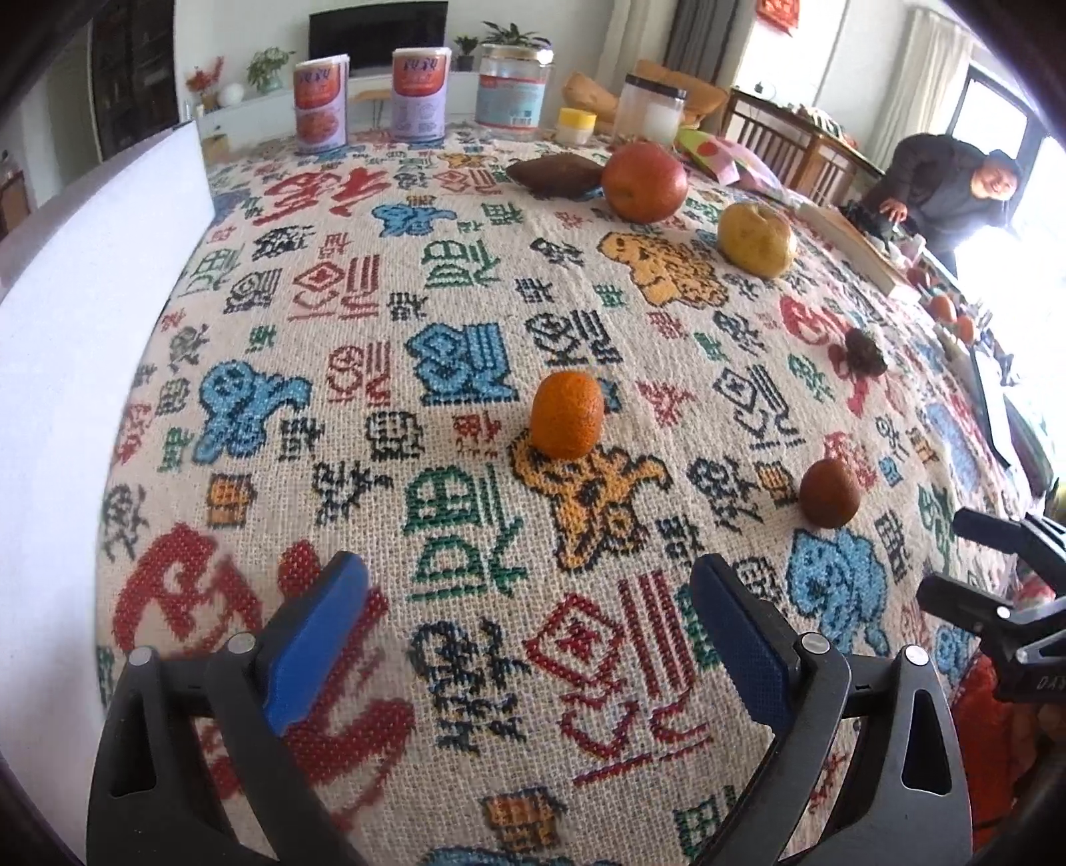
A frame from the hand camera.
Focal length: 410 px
[request] camera frame is x forward, y right, z down. where is the bright orange mandarin, in cm?
[reply] (13.7, 1.3, -0.8)
[request] Please provide the camera-relative position of the small yellow-lidded jar as an (x, y, z) triple in cm, using the convention x forward, y right, z down.
[reply] (39.7, 6.2, -39.0)
[request] Taking the camera as the origin, where is the red apple? Express it as x, y, z in cm along x forward, y right, z down.
[reply] (25.5, 8.8, -19.3)
[request] Report x, y, z in cm for the dark wrinkled date, relative to the camera, with axes x forward, y right, z down.
[reply] (22.3, 25.0, -6.5)
[request] Tell me the x, y and z of the yellow pear as seen from the camera, in cm, with x forward, y right, z down.
[reply] (25.1, 17.6, -15.2)
